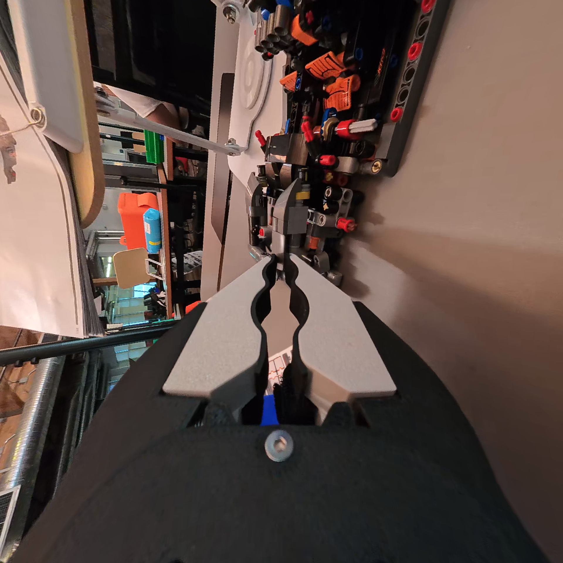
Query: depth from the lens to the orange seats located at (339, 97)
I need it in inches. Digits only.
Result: 5.1
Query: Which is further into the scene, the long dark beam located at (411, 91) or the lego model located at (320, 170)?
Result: lego model
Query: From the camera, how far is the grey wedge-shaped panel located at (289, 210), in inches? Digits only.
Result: 5.4
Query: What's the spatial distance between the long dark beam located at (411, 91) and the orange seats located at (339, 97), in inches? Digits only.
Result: 1.5
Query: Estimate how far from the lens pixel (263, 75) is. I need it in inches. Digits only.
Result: 9.2
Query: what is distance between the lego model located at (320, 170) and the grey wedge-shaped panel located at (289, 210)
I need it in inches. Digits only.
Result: 1.2
